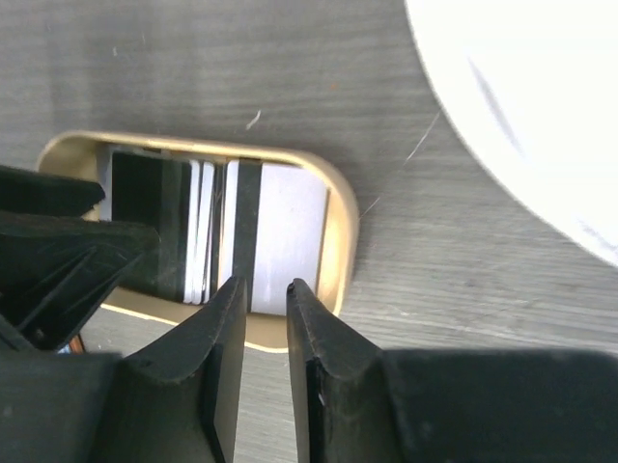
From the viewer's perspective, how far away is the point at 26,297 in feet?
0.528

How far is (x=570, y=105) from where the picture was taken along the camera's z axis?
176 millimetres

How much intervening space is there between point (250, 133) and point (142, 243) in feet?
0.283

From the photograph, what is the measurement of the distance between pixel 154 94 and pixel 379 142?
0.450 ft

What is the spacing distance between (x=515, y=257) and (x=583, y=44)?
9.7cm

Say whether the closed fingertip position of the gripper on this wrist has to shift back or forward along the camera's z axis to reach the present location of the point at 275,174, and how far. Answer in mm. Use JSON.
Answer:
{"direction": "forward", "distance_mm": 71}

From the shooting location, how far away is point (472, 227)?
0.717 ft

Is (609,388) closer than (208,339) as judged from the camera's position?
Yes

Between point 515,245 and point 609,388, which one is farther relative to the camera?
point 515,245

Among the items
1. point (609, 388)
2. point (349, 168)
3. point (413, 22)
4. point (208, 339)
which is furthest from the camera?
point (349, 168)

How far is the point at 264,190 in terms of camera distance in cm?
22.3

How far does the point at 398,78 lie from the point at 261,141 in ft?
0.261

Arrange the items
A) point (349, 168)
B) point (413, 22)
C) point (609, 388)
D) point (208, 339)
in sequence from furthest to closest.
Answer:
point (349, 168), point (413, 22), point (208, 339), point (609, 388)

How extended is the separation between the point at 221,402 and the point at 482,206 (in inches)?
6.89

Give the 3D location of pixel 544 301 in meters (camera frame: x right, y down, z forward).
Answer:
(0.116, 0.035, 0.217)

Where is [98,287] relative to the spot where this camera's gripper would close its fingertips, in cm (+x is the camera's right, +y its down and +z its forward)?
(-8.4, 0.7, 4.1)

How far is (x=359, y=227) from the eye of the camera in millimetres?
232

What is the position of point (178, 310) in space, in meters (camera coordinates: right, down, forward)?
(-0.077, 0.046, 0.238)

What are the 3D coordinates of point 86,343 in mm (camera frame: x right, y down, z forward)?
(-171, 86, 304)

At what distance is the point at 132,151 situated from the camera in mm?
237

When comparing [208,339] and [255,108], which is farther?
[255,108]

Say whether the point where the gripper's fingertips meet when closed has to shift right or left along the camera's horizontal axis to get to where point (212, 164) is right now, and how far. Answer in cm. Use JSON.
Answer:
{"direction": "left", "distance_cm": 3.7}

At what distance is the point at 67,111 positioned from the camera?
266mm

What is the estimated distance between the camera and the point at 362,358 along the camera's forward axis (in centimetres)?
7.9

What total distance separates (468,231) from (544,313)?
55 mm

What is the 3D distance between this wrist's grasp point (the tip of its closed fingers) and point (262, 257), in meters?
0.083

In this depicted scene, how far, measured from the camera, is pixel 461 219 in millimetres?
219
